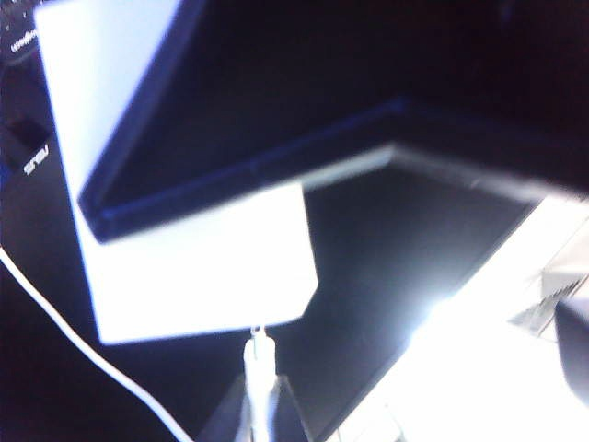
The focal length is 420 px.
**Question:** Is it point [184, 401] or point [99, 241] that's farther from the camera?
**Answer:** point [184, 401]

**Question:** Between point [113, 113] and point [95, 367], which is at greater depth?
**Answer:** point [95, 367]

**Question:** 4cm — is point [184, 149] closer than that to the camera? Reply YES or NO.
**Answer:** NO

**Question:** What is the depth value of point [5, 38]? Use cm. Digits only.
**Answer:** 38.4

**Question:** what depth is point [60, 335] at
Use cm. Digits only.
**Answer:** 36.5

